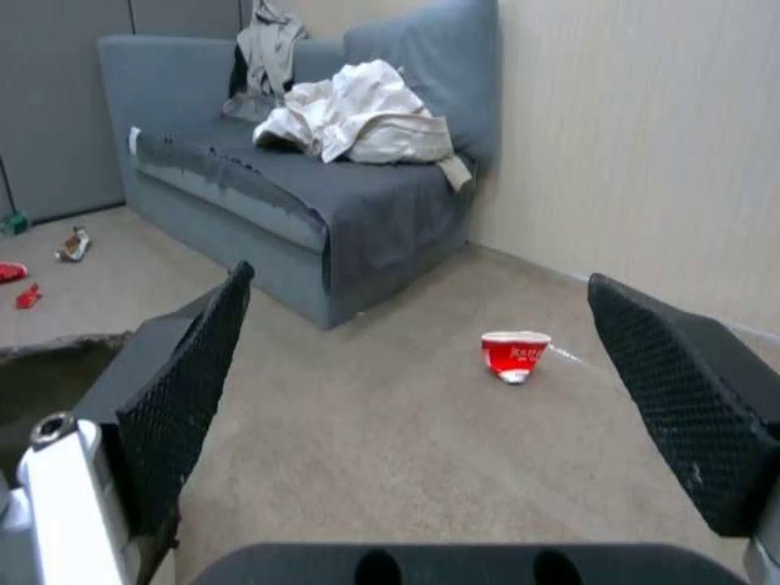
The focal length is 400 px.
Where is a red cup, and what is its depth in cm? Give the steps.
Location: (513, 354)
Opposite edges: (483, 357), (540, 357)
Size in the image = 540 - 483 = 57 px
True size: about 12.9 cm
Depth = focal length * true size / size in the image = 400 * 12.9 / 57 = 90.5 cm
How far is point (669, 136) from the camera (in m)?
1.121
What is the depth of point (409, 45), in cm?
137.8
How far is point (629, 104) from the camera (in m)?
1.160
